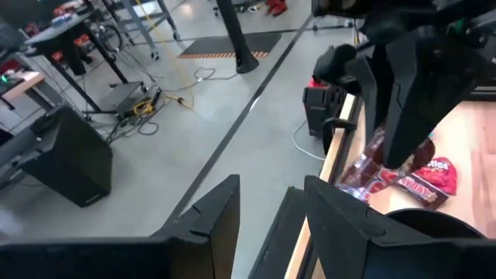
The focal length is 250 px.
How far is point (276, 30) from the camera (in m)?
3.159
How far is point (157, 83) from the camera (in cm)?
316.0
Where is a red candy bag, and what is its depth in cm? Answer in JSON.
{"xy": [438, 173], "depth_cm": 45.4}
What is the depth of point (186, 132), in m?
2.277
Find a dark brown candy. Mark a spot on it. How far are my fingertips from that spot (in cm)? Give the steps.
Where the fingertips would meet: pixel (273, 185), depth ~ 11.0 cm
Dark brown candy: pixel (431, 197), depth ~ 42.6 cm
Forward = object depth - fingertip depth = 42.6 - 11.0 = 31.6 cm
Right of the fingertips ~ 30.0 cm
Down from the fingertips ~ 7.6 cm
Total distance = sqrt(forward**2 + right**2 + down**2) = sqrt(31.6**2 + 30.0**2 + 7.6**2) = 44.2 cm
